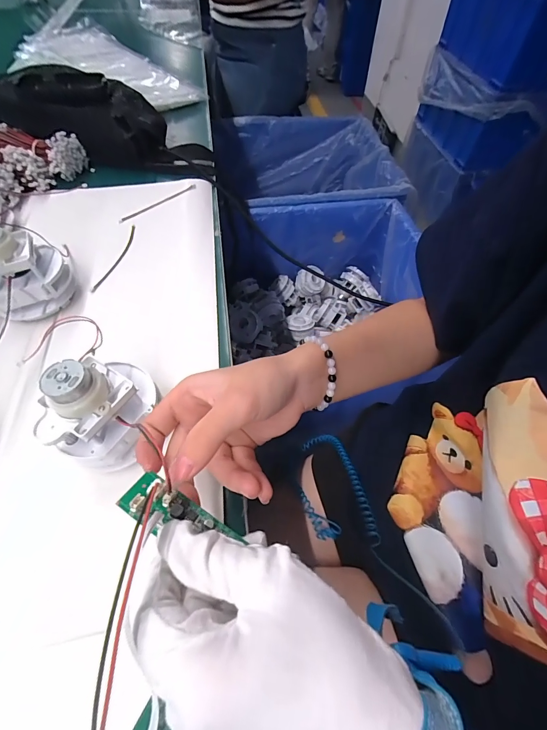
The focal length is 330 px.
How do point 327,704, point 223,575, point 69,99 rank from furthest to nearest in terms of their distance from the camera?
point 69,99
point 223,575
point 327,704

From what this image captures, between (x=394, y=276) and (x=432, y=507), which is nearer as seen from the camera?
(x=432, y=507)

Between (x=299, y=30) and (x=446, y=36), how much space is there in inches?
42.70

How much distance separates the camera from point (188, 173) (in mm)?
434

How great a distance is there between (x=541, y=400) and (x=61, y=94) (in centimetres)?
63.2

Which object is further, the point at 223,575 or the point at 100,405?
the point at 100,405

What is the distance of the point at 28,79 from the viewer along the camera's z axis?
42.4 cm

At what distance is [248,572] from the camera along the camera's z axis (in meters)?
0.15

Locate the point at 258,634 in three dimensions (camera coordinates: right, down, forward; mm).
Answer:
(-5, 96, 134)

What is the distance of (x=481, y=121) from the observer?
3.861ft

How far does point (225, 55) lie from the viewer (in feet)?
3.06

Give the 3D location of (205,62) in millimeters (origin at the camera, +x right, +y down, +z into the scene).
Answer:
(-162, -733, 723)

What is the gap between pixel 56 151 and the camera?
410mm

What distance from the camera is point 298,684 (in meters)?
0.13

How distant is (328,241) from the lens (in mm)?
767

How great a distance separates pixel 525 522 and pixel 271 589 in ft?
0.55

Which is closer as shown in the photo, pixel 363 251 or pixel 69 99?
pixel 69 99

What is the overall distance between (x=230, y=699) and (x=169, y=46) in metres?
1.17

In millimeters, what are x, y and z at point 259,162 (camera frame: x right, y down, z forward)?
(-43, -642, 969)

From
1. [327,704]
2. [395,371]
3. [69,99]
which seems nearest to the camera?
[327,704]

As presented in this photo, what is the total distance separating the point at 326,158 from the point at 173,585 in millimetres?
1110

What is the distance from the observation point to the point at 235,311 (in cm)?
72.1

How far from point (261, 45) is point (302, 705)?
1311mm
